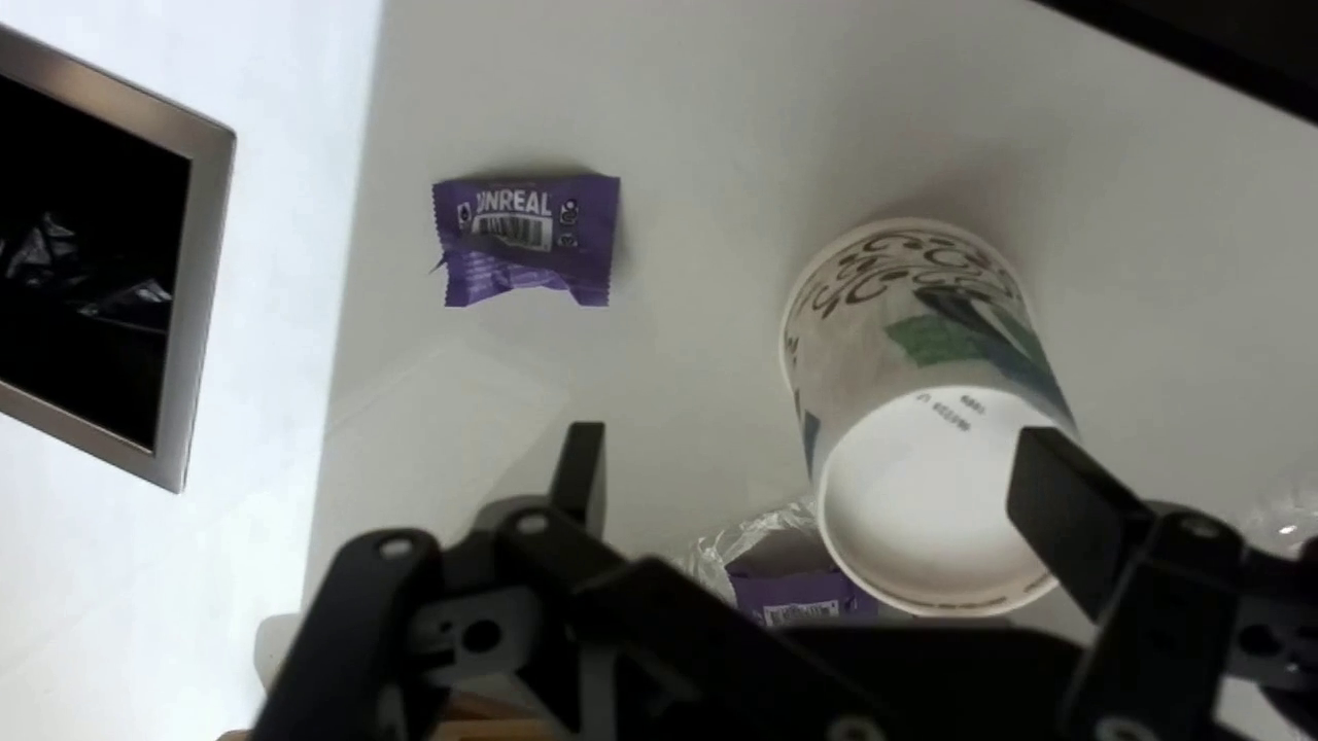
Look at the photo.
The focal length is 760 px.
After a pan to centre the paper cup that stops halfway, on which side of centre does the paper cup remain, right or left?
right
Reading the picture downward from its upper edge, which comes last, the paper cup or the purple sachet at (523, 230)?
the paper cup
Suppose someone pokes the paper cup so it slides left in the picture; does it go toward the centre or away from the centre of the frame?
toward the centre
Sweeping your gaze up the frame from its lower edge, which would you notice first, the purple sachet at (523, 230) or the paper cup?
the paper cup
